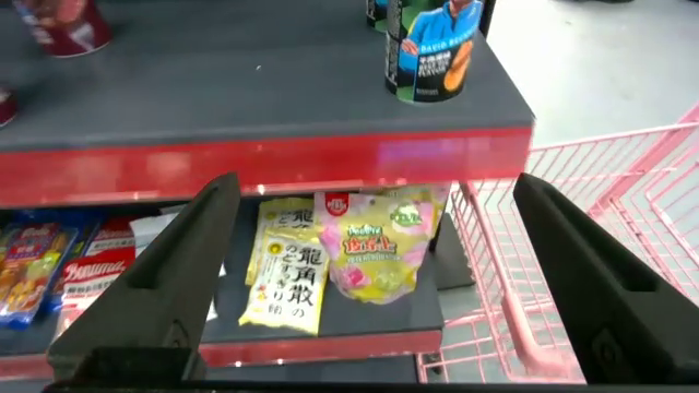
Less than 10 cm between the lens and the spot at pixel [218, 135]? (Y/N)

N.

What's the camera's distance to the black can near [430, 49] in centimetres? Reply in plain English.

Somewhere near 25.0 cm.

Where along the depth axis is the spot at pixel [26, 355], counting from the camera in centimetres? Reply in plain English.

59.0 cm or so.

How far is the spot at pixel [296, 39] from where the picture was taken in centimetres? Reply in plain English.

About 37.8 cm.

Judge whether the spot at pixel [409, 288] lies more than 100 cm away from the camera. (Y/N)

N.

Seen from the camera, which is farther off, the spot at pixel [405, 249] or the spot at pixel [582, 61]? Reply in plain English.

The spot at pixel [582, 61] is further.

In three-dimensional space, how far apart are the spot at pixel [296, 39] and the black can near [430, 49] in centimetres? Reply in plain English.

Approximately 18.0 cm.

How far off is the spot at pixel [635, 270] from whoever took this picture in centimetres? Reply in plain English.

Estimated at 8.2 cm.

